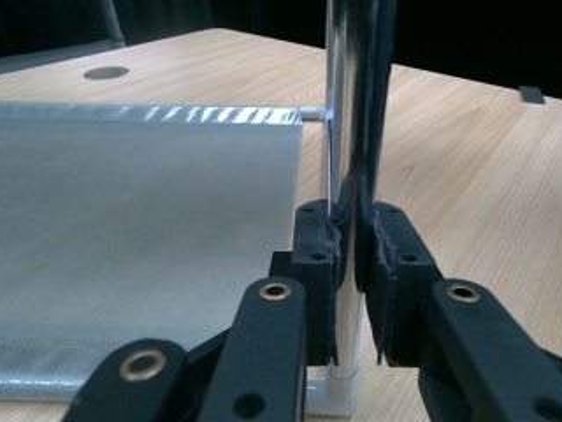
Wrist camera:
the surface at column 69, row 123 depth (millimeters) = 356
nearer the camera, the surface at column 362, row 375 or the surface at column 415, row 78 = surface at column 362, row 375
the surface at column 74, row 176 observed depth (millimeters) = 280
nearer of the surface at column 92, row 343 and the surface at column 390, row 387 = surface at column 390, row 387
3D distance between the surface at column 246, row 95 and the surface at column 415, row 78 (millimeters) = 204
the surface at column 362, row 375 → the surface at column 390, row 387 length (millimeters) = 12
